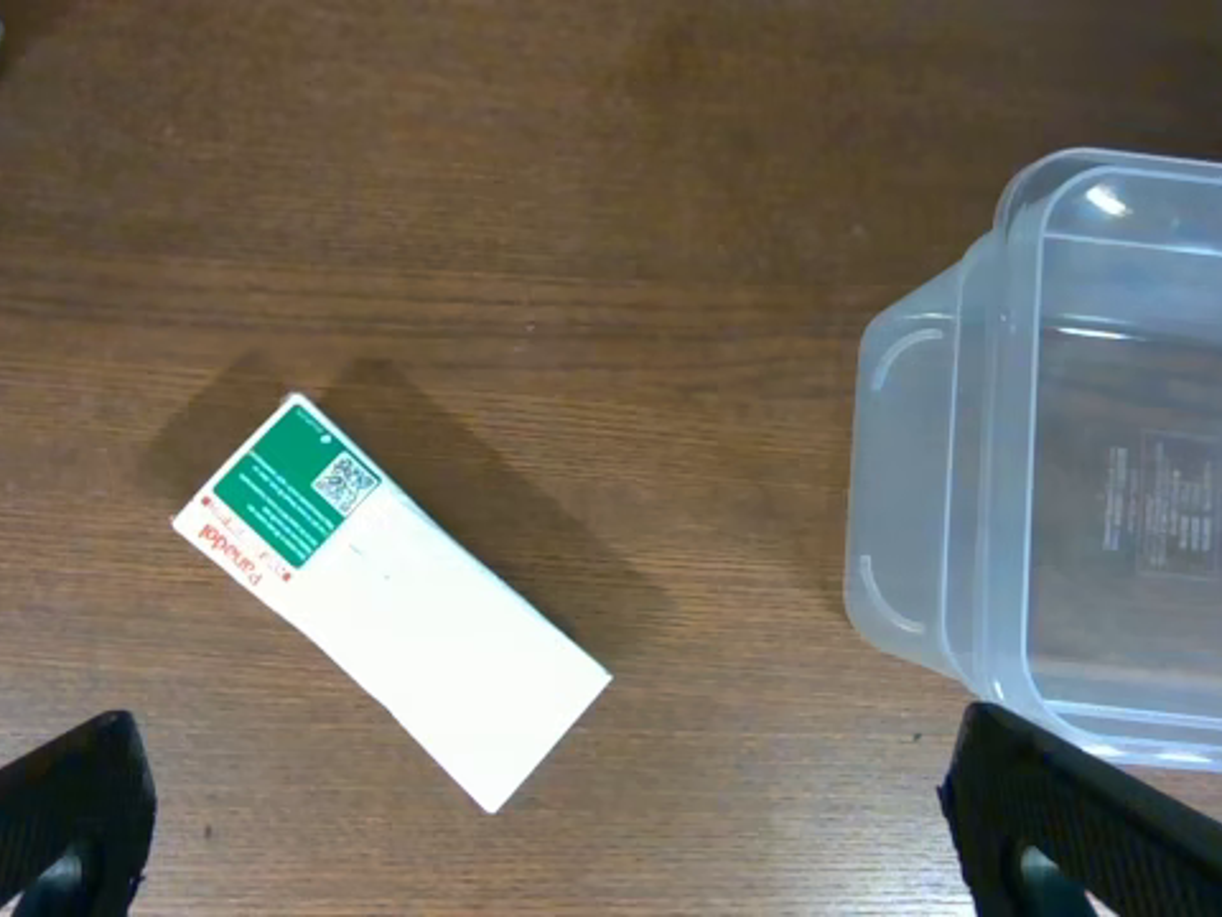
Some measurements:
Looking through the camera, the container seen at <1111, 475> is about 28 centimeters away.
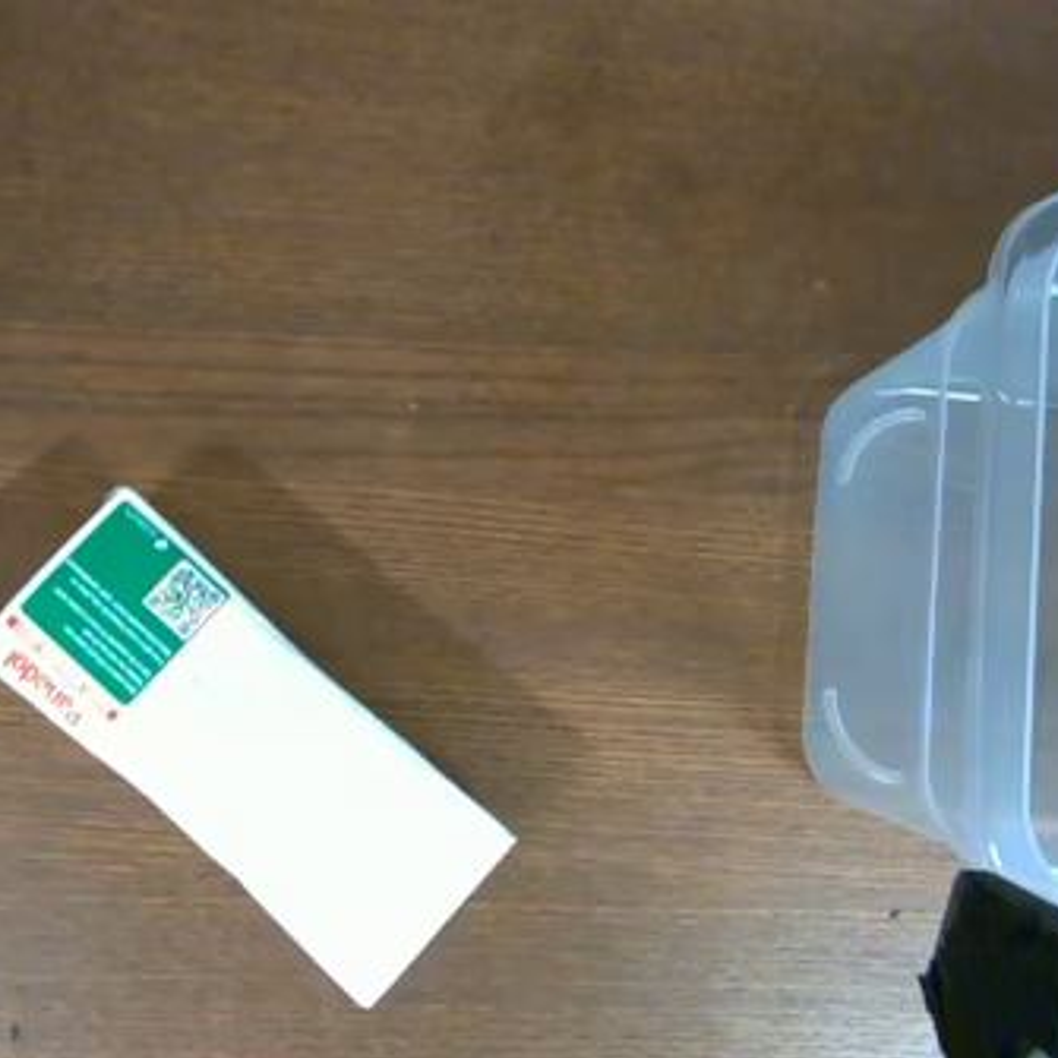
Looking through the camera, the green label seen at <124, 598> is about 23 centimeters away.
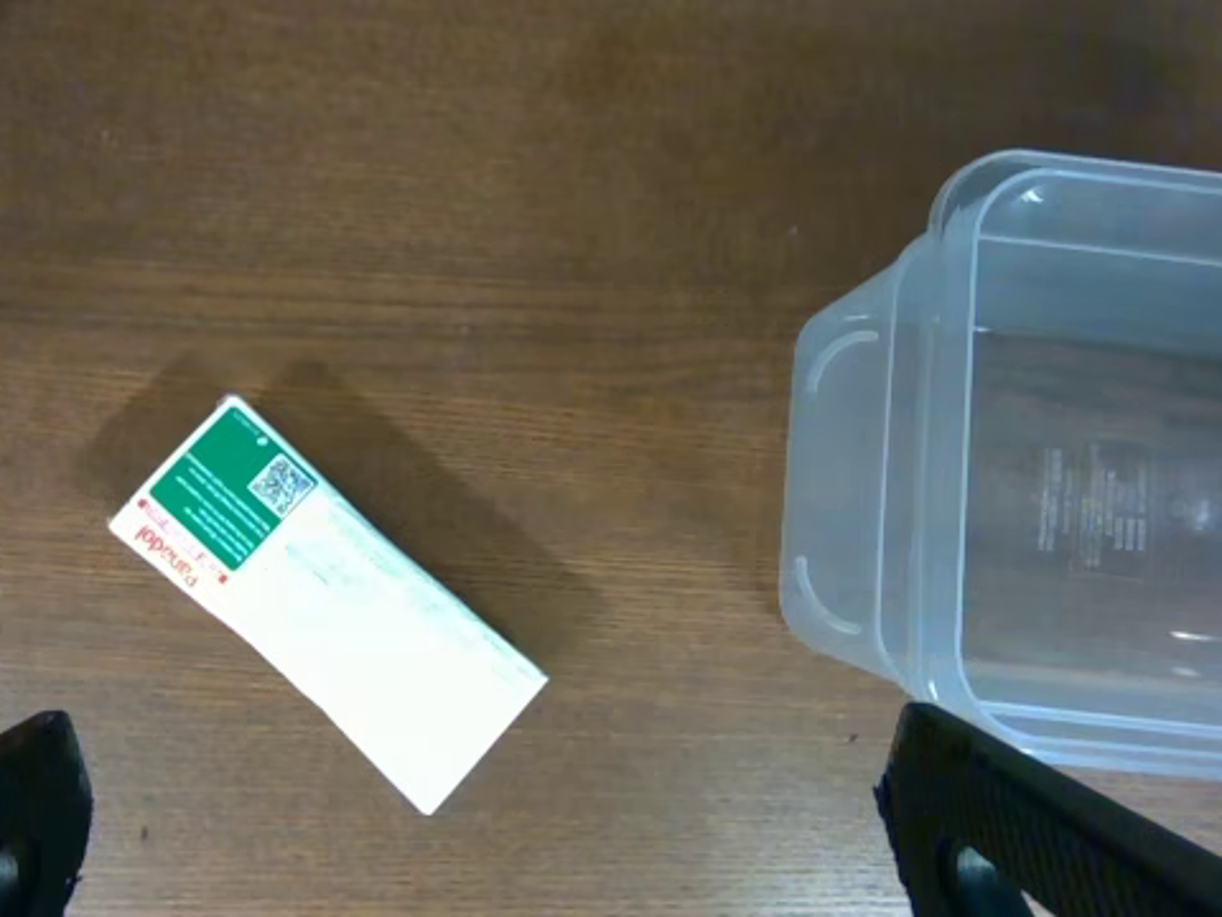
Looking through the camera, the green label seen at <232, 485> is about 23 centimeters away.
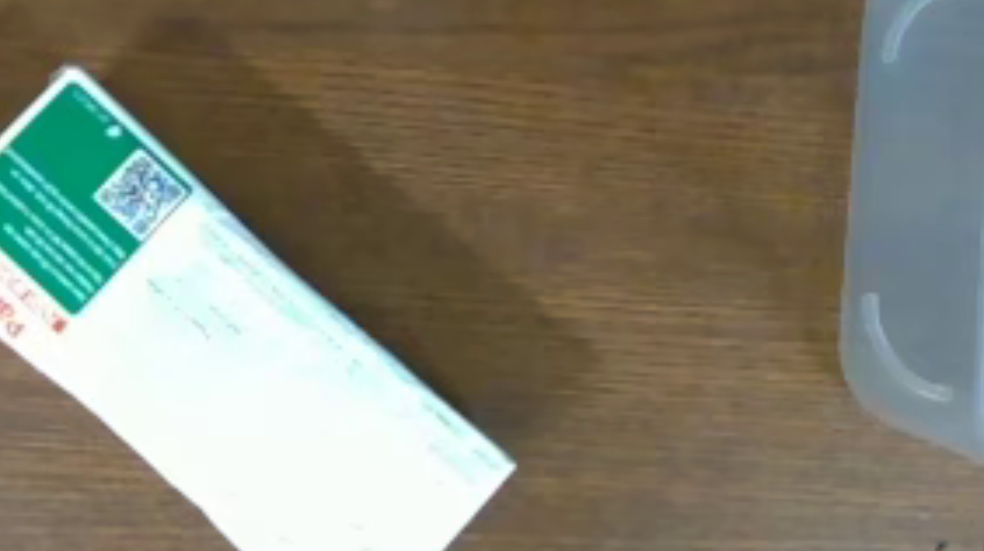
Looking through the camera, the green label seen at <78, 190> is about 22 centimeters away.
